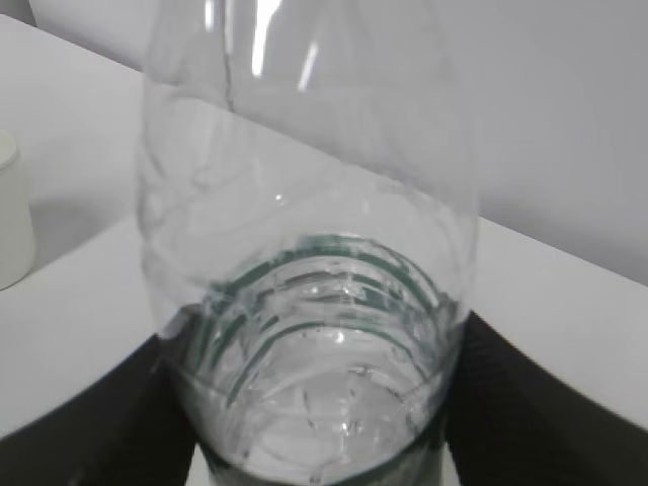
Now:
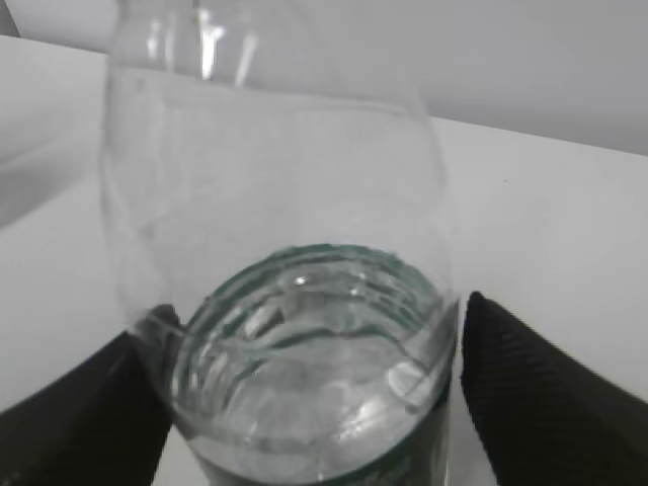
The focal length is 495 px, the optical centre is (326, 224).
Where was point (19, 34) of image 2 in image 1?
[36, 23]
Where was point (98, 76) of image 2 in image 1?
[128, 97]
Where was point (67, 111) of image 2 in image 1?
[103, 136]
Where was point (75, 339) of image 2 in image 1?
hidden
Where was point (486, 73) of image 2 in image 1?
[483, 168]
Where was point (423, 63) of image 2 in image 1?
[431, 148]
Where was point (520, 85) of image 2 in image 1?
[510, 184]
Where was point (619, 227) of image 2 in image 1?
[571, 333]
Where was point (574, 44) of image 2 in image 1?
[558, 165]
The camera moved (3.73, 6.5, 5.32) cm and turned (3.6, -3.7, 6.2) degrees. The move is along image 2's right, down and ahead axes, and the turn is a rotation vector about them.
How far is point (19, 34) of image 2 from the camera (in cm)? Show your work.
In image 1: (36, 23)
Lens distortion: small
With the camera's turn undone = (36, 23) rotated by (-3.6, 3.7, -6.2) degrees = (66, 93)
Disparity in y = 93 - 34 = 59 px
Pixels from centre = 93 - 224 = -131 px
Depth = (focal length * move down - pixels from centre * move ahead) / disparity = (495 * 6.5 - (-131) * 5.32) / 59 = (3217.5 - (-696.92)) / 59 = 3914.42 / 59 = 66.3 cm
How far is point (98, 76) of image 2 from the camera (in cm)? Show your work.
In image 1: (128, 97)
Lens distortion: small
With the camera's turn undone = (128, 97) rotated by (-3.6, 3.7, -6.2) degrees = (156, 152)
Disparity in y = 152 - 76 = 76 px
Pixels from centre = 152 - 224 = -72 px
Depth = (focal length * move down - pixels from centre * move ahead) / disparity = (495 * 6.5 - (-72) * 5.32) / 76 = (3217.5 - (-383.04)) / 76 = 3600.54 / 76 = 47.4 cm
